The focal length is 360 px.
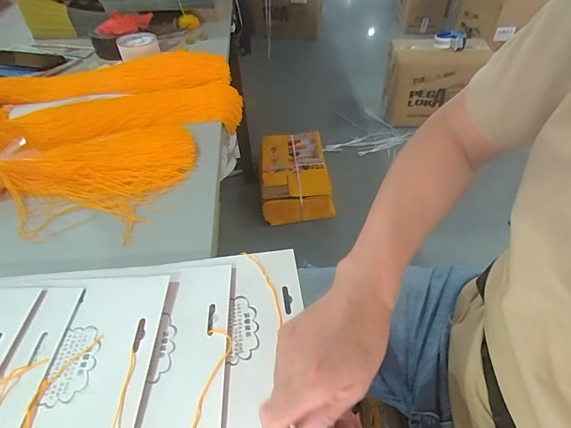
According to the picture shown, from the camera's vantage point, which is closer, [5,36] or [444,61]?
[5,36]

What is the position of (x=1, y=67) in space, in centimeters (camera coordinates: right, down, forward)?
(-60.6, -31.5, 82.1)

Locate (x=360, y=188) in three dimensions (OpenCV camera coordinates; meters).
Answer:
(0.312, -0.105, 1.479)

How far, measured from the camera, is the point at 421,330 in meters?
0.436

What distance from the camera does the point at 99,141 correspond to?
24.57 inches

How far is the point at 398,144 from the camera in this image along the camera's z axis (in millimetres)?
1691

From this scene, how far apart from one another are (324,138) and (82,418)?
1465 mm

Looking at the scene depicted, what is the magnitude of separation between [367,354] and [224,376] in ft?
0.408

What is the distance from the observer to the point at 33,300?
0.350 metres

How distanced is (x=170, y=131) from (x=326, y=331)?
0.470m

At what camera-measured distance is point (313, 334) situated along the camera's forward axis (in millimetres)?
266

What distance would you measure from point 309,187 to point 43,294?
108.4 centimetres

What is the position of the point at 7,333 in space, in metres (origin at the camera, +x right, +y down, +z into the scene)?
(-0.238, 0.103, 0.329)

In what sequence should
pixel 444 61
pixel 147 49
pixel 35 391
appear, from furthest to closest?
pixel 444 61
pixel 147 49
pixel 35 391

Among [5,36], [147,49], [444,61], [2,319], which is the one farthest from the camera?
[444,61]

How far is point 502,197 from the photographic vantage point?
1.893 ft

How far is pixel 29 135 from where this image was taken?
61.0 centimetres

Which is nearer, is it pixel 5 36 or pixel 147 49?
pixel 147 49

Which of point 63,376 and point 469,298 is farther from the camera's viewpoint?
point 469,298

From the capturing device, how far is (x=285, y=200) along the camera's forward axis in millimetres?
1365

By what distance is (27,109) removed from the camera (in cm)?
69.2

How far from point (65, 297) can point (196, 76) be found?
0.506 metres

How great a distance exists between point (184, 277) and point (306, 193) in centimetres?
101.3
